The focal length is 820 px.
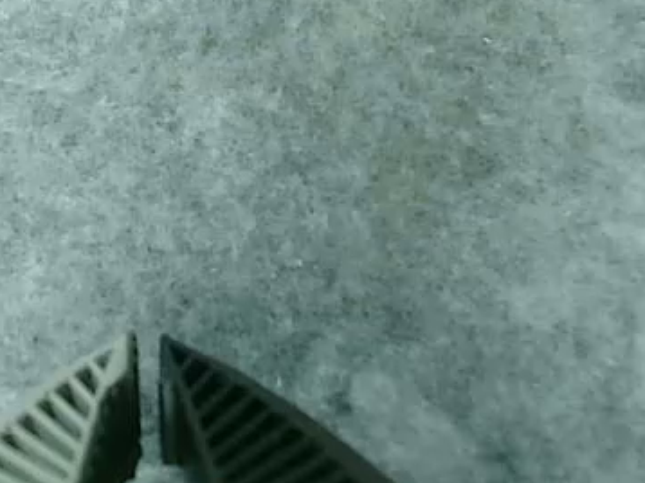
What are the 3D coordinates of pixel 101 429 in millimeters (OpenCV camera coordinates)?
(-28, 24, 101)

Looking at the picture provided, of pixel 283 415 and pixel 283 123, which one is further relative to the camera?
pixel 283 123

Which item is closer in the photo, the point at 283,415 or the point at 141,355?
the point at 283,415

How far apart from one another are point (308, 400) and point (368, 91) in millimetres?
57

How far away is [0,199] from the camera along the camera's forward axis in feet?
0.450

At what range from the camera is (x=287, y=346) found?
0.468ft

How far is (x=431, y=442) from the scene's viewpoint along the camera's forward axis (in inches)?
5.72

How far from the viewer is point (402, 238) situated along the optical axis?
0.490 ft

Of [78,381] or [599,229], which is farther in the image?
[599,229]

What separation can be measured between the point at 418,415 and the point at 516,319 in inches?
0.96

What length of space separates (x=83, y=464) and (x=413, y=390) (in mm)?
67

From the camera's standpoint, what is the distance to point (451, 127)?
154mm

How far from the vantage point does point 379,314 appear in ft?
0.481

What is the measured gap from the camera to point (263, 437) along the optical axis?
0.336 ft

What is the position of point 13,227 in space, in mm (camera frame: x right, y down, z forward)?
(-53, -2, 137)

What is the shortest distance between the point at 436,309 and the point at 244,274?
0.113 ft

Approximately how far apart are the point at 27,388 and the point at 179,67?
6.2cm

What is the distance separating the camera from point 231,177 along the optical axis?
0.145 metres

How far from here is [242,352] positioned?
0.462ft

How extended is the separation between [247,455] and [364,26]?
0.087m

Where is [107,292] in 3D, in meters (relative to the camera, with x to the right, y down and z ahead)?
(-0.037, 0.009, 0.138)
